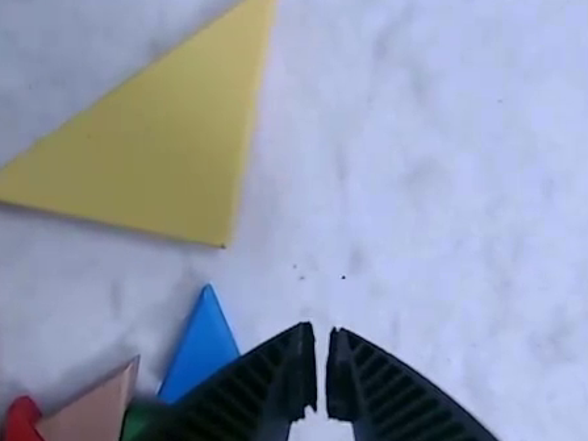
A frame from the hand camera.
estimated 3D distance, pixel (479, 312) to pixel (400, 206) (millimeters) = 38
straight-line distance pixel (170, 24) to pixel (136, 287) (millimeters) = 72
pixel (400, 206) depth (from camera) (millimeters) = 163
